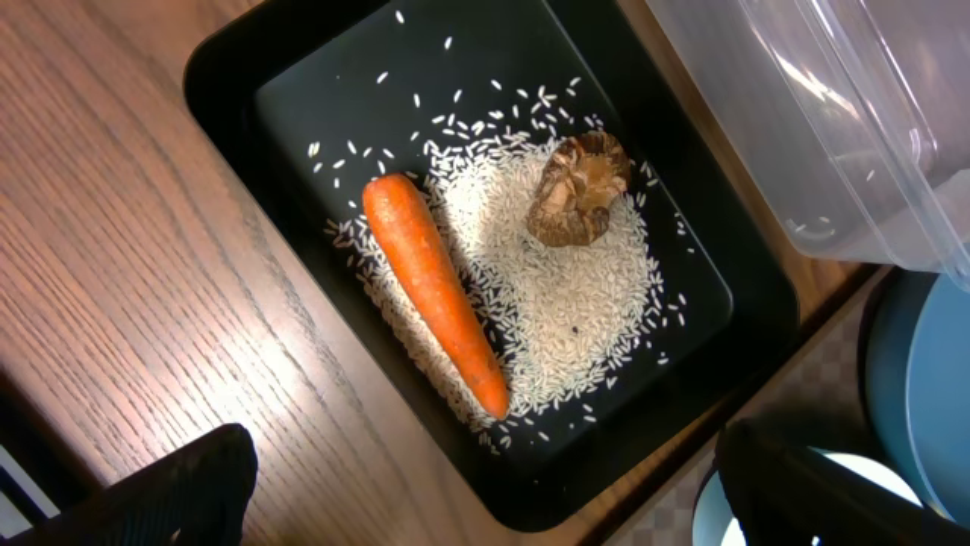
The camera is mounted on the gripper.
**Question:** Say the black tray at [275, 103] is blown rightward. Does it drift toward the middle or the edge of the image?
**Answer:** the middle

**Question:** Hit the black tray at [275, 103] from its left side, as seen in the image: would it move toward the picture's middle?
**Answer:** yes

